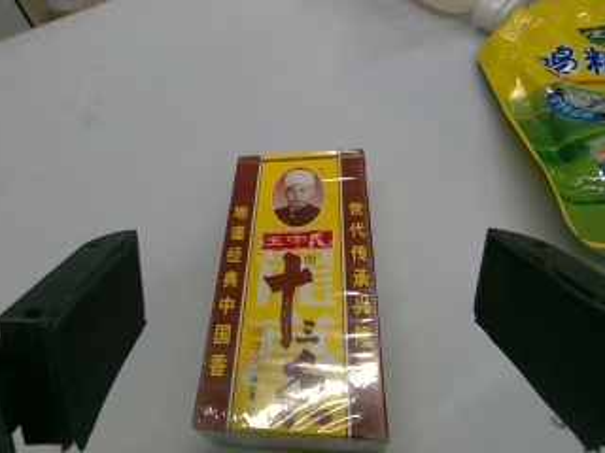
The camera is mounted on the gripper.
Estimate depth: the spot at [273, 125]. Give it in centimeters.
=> 24.2 centimeters
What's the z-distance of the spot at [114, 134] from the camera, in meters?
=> 0.252 meters
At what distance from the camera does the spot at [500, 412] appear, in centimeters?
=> 14.2 centimeters
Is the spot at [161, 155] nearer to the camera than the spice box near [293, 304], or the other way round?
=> the spice box near [293, 304]
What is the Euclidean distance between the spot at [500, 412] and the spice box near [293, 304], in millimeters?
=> 77 millimeters
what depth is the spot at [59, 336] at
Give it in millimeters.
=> 60 millimeters
